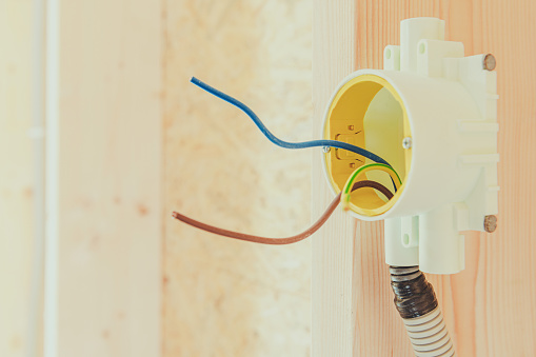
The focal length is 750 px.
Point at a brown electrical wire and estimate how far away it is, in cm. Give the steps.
Position in the image: (283, 239)
Edges: (176, 218), (391, 197)
Apparent span = sqrt((391 - 176)^2 + (218 - 197)^2) = 216 px
Physical span ≈ 10.1 cm
Depth = focal length * physical span / apparent span = 750 * 10.1 / 216 = 35.1 cm
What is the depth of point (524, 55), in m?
0.443
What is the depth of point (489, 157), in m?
0.360
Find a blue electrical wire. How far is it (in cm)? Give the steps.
Position in the image: (286, 142)
Edges: (192, 81), (394, 182)
Apparent span = sqrt((394 - 192)^2 + (182 - 81)^2) = 226 px
Physical span ≈ 11.0 cm
Depth = focal length * physical span / apparent span = 750 * 11.0 / 226 = 36.5 cm
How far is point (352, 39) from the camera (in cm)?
40.7
